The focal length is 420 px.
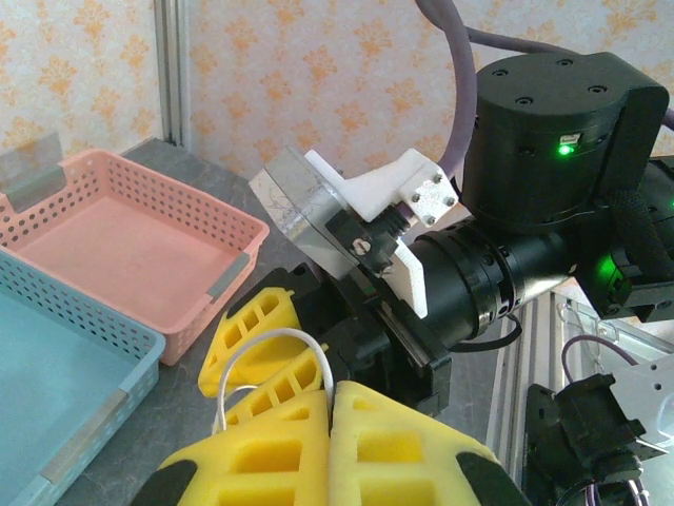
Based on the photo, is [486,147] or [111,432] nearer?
[486,147]

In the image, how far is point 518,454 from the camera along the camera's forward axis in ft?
1.591

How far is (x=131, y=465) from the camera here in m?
0.397

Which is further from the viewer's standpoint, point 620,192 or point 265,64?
point 265,64

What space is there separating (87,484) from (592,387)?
0.490 meters

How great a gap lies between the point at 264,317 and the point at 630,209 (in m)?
0.173

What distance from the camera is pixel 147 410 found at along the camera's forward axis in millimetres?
436

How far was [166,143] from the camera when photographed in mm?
782

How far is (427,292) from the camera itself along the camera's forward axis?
189 millimetres

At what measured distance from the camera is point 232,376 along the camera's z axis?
199 millimetres

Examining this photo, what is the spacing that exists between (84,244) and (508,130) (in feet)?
1.897

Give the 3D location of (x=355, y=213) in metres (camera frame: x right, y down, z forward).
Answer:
(0.008, -0.014, 0.139)

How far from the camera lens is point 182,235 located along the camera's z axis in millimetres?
618

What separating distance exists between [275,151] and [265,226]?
10.63 inches

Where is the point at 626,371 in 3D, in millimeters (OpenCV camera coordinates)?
(276, 110, 385)

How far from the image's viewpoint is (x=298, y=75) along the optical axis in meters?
0.672

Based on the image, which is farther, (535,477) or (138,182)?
(138,182)
